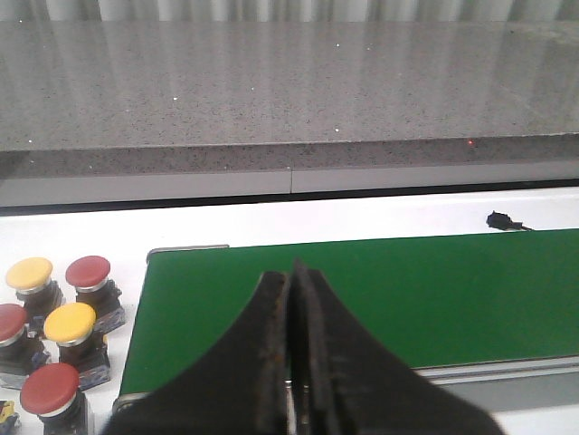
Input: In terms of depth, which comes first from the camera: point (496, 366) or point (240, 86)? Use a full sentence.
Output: Measured from the camera, the closer of point (496, 366) and point (240, 86) is point (496, 366).
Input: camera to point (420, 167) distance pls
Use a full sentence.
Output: Point (420, 167) sits 62.6 cm from the camera.
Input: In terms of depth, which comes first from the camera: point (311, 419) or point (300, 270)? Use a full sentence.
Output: Looking at point (311, 419) and point (300, 270), what sits nearer the lens is point (311, 419).
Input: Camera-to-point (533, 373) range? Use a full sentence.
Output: From where the picture was taken, point (533, 373) is about 35.3 cm away.
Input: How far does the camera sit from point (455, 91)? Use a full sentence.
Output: Point (455, 91) lies at roughly 71.8 cm from the camera.
